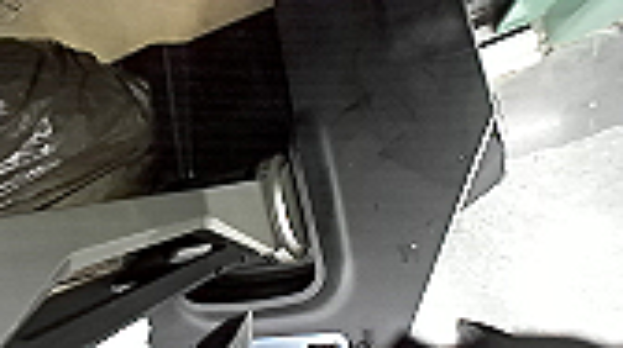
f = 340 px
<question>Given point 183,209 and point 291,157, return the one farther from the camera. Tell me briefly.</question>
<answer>Of point 183,209 and point 291,157, the more remote from the camera is point 291,157.</answer>
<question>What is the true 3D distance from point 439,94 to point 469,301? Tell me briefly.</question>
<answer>The actual distance between point 439,94 and point 469,301 is close to 473 millimeters.</answer>
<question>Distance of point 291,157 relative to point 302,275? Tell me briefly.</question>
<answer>The vector from point 302,275 to point 291,157 has a length of 142 millimeters.</answer>
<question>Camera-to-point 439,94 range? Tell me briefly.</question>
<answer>Point 439,94 sits 376 millimeters from the camera.</answer>
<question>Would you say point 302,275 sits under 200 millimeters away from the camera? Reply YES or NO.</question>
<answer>NO</answer>
